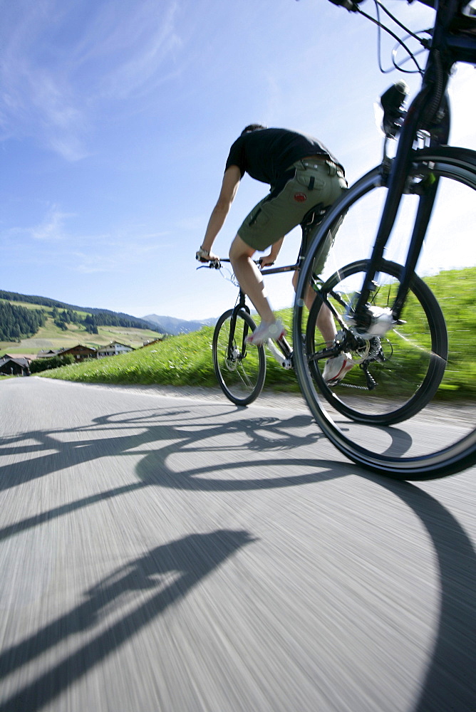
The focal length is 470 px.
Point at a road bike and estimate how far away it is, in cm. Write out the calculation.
Position in the image: (372, 353)
Endpoints: (214, 338), (442, 368)
Apparent size = sqrt((442 - 214)^2 + (368 - 338)^2) = 230 px
Physical size: about 105.6 cm
Distance from the camera = focal length * physical size / apparent size = 470 * 105.6 / 230 = 215.8 cm
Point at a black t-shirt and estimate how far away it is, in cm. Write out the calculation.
Position in the image: (272, 153)
Endpoints: (226, 160), (328, 149)
Apparent size = sqrt((328 - 226)^2 + (160 - 149)^2) = 103 px
Physical size: about 56.8 cm
Distance from the camera = focal length * physical size / apparent size = 470 * 56.8 / 103 = 259.2 cm
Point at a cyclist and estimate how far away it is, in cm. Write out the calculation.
Position in the image: (275, 218)
Endpoints: (271, 128), (328, 382)
Apparent size = sqrt((328 - 271)^2 + (382 - 128)^2) = 260 px
Physical size: about 143.0 cm
Distance from the camera = focal length * physical size / apparent size = 470 * 143.0 / 260 = 258.5 cm
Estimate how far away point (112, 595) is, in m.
1.199
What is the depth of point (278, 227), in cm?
255.3
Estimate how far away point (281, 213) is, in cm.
249.3
